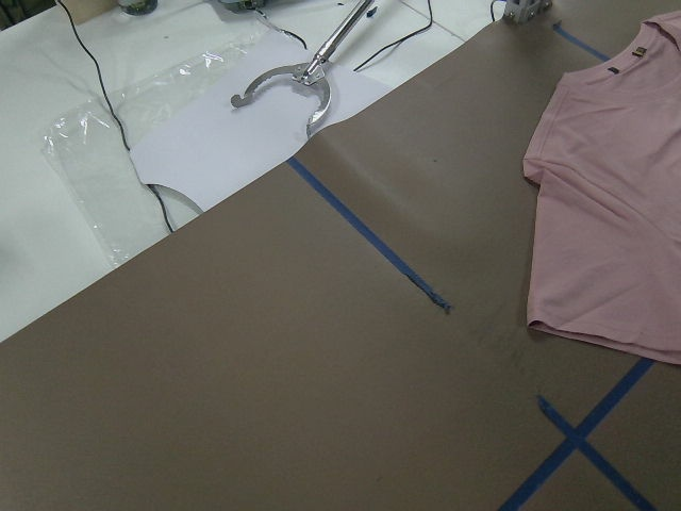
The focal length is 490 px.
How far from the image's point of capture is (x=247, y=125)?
73.7cm

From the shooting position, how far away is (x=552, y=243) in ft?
1.628

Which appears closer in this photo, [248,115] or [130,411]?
[130,411]

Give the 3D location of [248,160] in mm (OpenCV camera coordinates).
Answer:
(-131, -139, 702)

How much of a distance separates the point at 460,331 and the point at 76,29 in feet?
2.845

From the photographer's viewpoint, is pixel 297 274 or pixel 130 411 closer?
pixel 130 411

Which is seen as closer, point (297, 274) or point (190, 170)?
point (297, 274)

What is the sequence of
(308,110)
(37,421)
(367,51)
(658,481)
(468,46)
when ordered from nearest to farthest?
(658,481)
(37,421)
(468,46)
(308,110)
(367,51)

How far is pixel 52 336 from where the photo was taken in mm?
472

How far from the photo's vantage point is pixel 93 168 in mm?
714

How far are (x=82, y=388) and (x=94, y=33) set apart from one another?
0.699 m

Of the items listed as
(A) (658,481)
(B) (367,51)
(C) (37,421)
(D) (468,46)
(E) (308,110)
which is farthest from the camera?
(B) (367,51)

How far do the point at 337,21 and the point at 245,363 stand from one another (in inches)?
25.89

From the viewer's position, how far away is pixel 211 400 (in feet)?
1.427

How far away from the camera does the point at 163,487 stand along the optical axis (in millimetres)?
401

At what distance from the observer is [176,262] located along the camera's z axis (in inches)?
19.95

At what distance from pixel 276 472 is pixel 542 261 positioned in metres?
0.315

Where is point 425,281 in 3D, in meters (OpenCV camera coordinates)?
(0.082, 0.023, 0.483)

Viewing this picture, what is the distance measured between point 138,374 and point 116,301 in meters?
0.082

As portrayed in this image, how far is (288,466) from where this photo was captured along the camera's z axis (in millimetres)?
405

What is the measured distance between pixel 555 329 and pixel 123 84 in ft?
2.411

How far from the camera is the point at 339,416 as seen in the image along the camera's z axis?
0.423 m

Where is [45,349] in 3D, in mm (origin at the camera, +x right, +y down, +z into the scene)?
(-279, 86, 466)
